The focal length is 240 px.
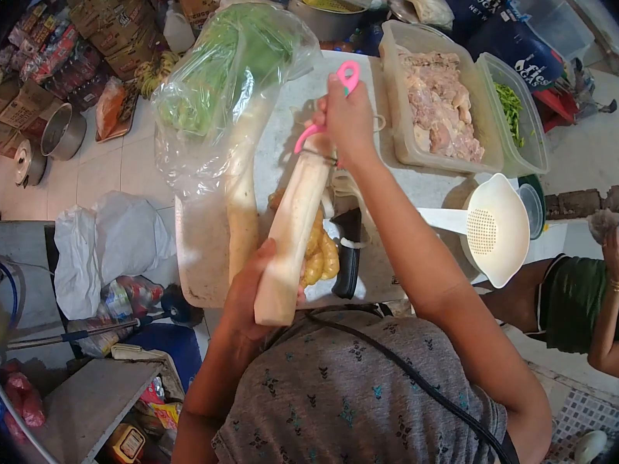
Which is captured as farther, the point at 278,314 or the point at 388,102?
the point at 388,102

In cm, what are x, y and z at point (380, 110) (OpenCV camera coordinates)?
(12.9, -22.2, 38.3)

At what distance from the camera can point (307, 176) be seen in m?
0.262

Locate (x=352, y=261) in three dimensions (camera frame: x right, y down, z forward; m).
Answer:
(0.060, 0.042, 0.333)

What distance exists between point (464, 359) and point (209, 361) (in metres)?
0.256

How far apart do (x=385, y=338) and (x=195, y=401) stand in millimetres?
243

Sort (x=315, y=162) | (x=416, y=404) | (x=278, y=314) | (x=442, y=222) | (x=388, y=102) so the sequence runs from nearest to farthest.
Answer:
(x=416, y=404) < (x=278, y=314) < (x=315, y=162) < (x=442, y=222) < (x=388, y=102)

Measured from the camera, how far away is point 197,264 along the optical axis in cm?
32.2

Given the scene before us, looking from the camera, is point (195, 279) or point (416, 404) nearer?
point (416, 404)

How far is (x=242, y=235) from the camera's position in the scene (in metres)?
0.293

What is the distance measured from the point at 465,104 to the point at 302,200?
416 mm

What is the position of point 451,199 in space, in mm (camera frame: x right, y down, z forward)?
(267, -61, 392)

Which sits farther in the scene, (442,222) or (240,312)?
(442,222)

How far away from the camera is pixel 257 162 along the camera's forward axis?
34.6 centimetres

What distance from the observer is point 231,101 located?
0.811 feet

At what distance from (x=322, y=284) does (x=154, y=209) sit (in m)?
0.969

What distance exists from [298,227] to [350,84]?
17.7 cm

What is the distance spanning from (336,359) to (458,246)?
0.334 m

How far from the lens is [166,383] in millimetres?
575

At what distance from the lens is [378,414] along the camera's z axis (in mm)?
123

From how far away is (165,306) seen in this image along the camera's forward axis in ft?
2.985

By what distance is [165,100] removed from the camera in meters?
0.221

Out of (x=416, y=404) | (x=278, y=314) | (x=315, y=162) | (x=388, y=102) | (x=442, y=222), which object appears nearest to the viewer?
(x=416, y=404)
